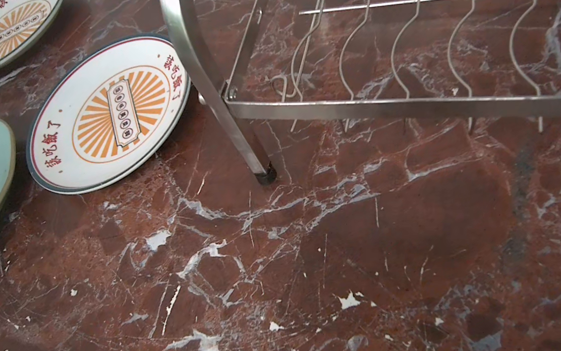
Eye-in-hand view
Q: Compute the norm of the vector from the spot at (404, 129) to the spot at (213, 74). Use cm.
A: 14.4 centimeters
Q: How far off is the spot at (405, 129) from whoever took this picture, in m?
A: 0.254 meters
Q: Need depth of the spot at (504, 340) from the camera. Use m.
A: 0.173 meters
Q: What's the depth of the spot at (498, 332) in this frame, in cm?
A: 17.6 centimeters
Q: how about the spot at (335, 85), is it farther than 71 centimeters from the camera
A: no
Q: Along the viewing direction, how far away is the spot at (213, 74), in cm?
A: 19.4 centimeters
